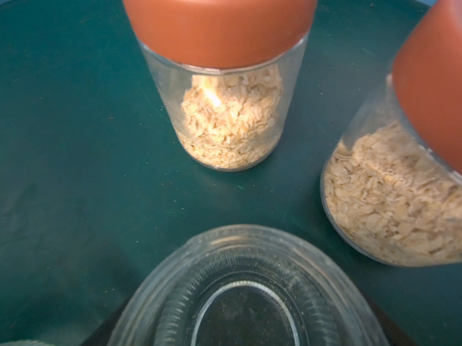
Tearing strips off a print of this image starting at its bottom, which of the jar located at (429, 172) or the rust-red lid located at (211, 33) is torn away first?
the jar
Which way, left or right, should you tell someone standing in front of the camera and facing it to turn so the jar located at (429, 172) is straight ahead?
left
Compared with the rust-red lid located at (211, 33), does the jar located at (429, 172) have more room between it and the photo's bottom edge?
no
